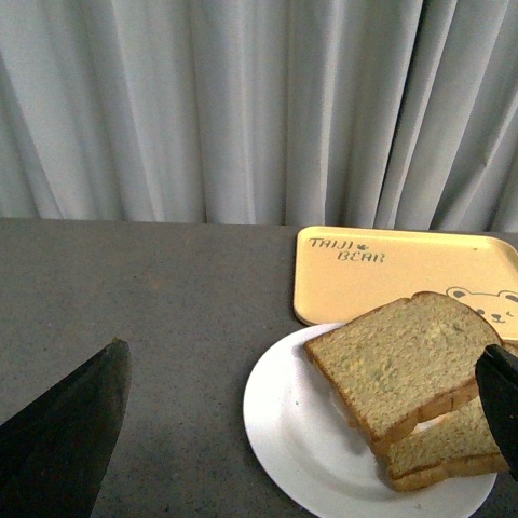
* **lateral and vertical gripper move to the plate at <316, 458>:** Right by 0.03 m and down by 0.23 m
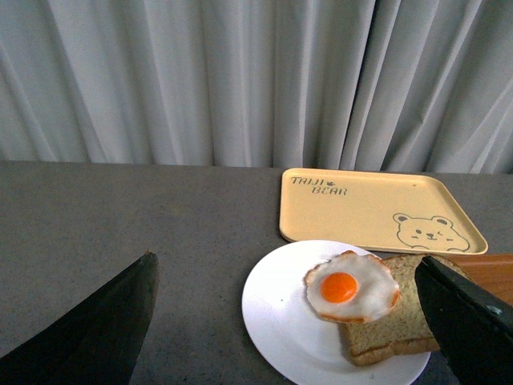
* **lateral and vertical gripper move to the plate at <303, 346>:** Right by 0.04 m and down by 0.23 m
